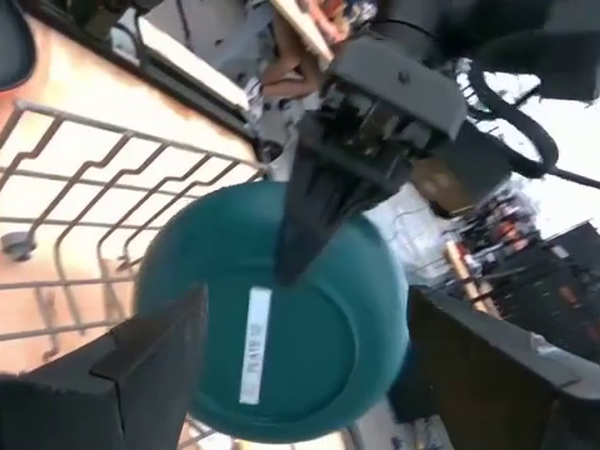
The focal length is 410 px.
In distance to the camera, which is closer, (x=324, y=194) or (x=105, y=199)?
(x=324, y=194)

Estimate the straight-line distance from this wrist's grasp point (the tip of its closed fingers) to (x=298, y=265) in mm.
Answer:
116

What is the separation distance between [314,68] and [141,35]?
2284 mm

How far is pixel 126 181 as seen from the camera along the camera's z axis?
1.547ft

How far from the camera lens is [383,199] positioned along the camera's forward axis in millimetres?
215

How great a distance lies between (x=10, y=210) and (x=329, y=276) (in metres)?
0.294

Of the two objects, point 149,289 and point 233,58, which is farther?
point 233,58

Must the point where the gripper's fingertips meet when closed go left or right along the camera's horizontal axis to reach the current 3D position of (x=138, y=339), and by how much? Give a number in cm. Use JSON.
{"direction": "left", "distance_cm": 3.1}

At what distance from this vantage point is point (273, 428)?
26.6cm

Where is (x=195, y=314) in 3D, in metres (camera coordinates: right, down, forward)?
(-0.023, 0.020, 0.089)

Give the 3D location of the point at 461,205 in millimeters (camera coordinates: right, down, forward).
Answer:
(95, -11, 246)

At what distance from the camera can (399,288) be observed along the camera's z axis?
9.89 inches

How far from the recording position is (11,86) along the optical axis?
0.359 m

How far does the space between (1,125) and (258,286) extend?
0.322 m

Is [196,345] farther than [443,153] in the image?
No

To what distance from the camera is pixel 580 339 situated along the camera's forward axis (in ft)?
7.552

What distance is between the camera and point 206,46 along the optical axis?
286.7cm

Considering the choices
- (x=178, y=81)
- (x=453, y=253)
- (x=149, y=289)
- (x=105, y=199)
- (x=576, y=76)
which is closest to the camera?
(x=576, y=76)

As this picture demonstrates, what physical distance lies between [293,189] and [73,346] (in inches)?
9.77

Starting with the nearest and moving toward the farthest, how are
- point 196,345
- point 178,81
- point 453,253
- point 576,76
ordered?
point 196,345
point 576,76
point 178,81
point 453,253

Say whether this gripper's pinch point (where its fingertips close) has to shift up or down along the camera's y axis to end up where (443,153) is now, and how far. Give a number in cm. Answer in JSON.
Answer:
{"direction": "up", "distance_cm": 6.0}

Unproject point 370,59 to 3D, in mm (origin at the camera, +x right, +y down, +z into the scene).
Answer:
(27, -64, 157)

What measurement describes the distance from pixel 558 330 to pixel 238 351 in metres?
2.620

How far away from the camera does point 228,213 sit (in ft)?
0.779

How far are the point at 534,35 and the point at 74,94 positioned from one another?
0.478 m

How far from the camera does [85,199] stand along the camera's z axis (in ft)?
1.348

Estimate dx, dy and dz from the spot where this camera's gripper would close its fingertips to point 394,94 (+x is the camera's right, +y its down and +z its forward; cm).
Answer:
(3.3, -6.9, 4.8)
